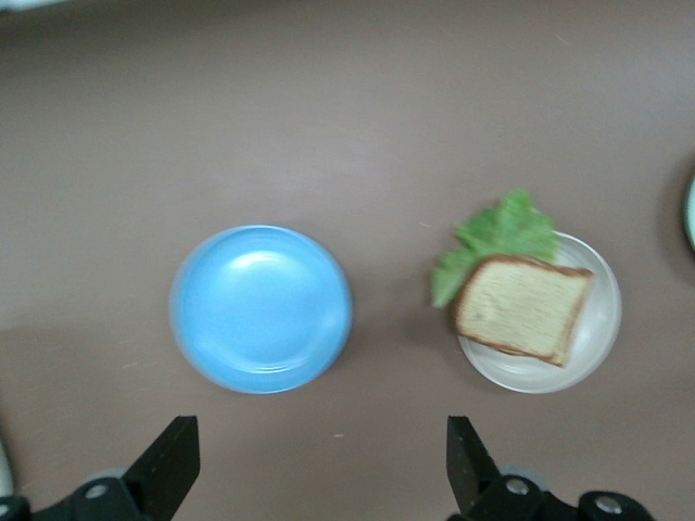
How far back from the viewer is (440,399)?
535mm

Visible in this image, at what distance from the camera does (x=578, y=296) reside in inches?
19.01

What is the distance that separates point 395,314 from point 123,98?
0.404 m

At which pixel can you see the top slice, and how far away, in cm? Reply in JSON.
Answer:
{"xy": [525, 306], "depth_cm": 47.8}

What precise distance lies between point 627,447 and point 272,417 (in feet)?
1.544

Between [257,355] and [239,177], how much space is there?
8.38 inches

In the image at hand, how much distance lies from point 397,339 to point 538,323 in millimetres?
165

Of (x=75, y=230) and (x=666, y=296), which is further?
(x=666, y=296)

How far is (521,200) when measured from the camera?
490 millimetres

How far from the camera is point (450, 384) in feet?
1.751

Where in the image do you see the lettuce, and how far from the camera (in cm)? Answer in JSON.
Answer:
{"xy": [494, 239], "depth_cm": 48.6}

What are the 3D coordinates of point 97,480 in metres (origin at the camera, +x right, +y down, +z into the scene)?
(-0.065, 0.055, 0.107)

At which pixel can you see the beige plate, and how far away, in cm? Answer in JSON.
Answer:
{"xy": [596, 345], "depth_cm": 51.8}

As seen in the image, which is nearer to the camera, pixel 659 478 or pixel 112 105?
pixel 112 105

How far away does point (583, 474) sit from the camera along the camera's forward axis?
0.557 meters

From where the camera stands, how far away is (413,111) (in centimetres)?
49.3

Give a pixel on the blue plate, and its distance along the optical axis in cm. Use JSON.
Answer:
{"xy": [261, 308], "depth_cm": 50.2}

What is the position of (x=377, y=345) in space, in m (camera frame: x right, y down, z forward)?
(0.033, 0.100, 0.522)

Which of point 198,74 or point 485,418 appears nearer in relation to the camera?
point 198,74

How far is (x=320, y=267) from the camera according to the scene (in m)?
0.492

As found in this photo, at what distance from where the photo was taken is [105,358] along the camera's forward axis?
50.6 centimetres
